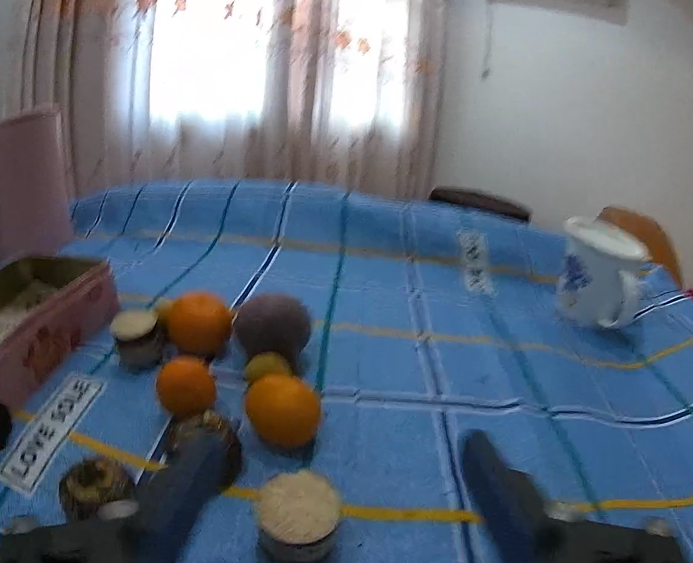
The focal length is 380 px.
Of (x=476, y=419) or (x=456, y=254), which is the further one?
(x=456, y=254)

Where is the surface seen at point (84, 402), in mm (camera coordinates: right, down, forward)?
(-164, 69, 182)

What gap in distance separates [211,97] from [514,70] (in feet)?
6.40

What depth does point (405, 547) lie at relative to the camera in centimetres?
12.7

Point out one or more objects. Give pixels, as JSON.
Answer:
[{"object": "dark fruit", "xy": [206, 432]}]

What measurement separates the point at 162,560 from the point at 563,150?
2601mm

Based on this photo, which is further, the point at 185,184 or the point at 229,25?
the point at 229,25

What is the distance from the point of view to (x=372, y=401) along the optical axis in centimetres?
21.6

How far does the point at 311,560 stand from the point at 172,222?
459 millimetres

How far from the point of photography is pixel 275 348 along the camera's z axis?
22.3cm

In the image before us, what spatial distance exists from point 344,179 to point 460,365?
5.715ft

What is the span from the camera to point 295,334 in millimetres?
228

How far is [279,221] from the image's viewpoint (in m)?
0.46

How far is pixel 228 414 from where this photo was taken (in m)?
0.20

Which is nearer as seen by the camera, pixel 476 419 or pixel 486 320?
pixel 476 419

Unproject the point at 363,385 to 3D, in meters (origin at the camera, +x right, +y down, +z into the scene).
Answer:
(0.011, 0.065, 0.229)

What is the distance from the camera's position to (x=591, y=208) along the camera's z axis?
2001 millimetres

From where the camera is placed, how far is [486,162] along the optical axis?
7.689ft
